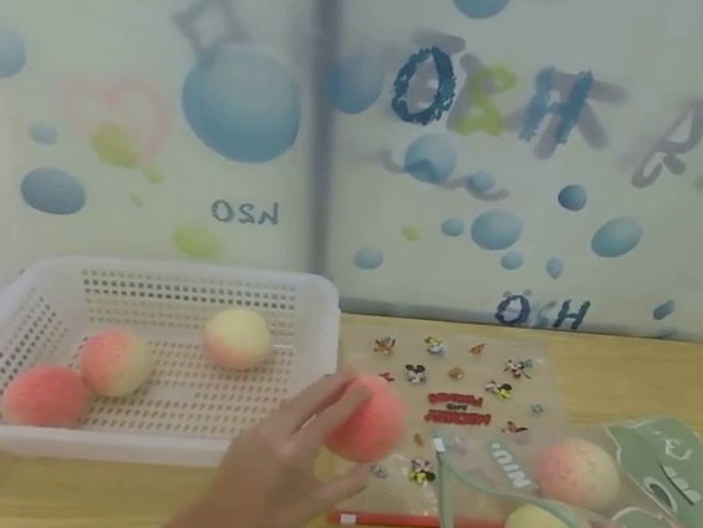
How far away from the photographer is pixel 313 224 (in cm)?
71.4

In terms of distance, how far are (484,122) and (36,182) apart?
0.502 m

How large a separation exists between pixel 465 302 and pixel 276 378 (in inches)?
10.75

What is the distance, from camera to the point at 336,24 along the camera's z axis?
0.564 m

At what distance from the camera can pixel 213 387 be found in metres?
0.668

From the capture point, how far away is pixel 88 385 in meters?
0.598

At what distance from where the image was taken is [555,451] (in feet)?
1.831

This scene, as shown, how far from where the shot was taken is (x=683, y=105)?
61.0 centimetres

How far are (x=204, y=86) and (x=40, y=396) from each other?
1.202 feet

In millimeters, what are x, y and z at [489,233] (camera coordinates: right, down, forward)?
(166, -40, 713)

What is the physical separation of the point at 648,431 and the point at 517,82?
0.434m

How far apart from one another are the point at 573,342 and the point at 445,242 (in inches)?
9.36

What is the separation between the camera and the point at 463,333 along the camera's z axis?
75.7 centimetres

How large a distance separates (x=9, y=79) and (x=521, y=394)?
65.0cm

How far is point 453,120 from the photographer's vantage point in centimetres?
63.6

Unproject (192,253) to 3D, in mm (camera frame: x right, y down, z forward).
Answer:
(-197, -14, 738)

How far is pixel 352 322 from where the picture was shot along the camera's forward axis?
0.765m

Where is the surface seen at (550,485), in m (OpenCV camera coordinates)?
(0.187, 0.231, 0.536)
